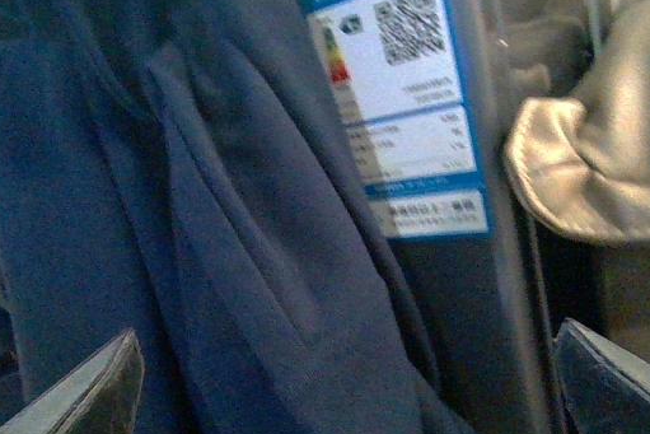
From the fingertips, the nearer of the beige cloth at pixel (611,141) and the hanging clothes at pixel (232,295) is the hanging clothes.
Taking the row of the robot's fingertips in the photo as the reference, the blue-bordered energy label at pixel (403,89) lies above it.
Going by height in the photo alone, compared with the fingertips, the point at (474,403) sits lower.
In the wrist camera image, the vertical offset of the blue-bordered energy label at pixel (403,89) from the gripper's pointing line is 1 centimeter up.
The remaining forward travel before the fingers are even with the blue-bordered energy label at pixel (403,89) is 15 centimeters.
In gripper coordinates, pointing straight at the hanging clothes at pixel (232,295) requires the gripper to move down.
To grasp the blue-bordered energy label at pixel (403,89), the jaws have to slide right.
